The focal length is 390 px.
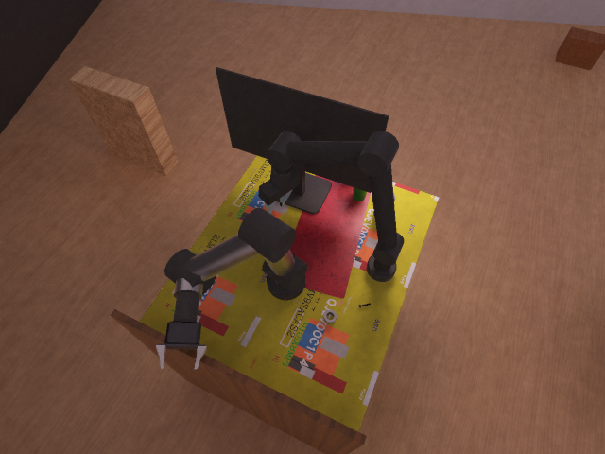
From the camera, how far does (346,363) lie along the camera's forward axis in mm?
1165

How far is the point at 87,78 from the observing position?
83.24 inches

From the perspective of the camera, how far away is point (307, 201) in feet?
4.835

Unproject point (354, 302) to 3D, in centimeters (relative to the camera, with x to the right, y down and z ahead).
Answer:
(16.7, 24.3, 126.9)

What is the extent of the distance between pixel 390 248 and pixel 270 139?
0.548m

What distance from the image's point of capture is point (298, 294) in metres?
1.265

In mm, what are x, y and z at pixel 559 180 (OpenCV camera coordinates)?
(1624, -296, 2480)

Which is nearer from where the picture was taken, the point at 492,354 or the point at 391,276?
the point at 391,276

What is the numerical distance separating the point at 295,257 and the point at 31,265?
1759mm

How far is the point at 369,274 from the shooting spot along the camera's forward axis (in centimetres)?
131.4

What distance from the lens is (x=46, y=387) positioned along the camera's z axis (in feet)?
5.948

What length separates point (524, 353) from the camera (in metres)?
1.895

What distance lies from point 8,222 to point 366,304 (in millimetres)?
2221

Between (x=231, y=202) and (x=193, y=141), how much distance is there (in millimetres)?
1363

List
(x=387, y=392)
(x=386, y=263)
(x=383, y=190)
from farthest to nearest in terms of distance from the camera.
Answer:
(x=387, y=392), (x=386, y=263), (x=383, y=190)

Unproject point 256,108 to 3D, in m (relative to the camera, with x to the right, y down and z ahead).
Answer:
(-0.146, -0.378, 1.249)

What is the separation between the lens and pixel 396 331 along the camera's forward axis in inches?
76.92

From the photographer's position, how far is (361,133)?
1.154 metres

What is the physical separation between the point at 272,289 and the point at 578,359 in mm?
1608

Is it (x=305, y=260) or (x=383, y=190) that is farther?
(x=305, y=260)

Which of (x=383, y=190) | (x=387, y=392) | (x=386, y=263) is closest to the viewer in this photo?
(x=383, y=190)

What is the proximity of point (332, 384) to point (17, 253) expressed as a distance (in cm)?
201.2

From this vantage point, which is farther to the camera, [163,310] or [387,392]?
[387,392]
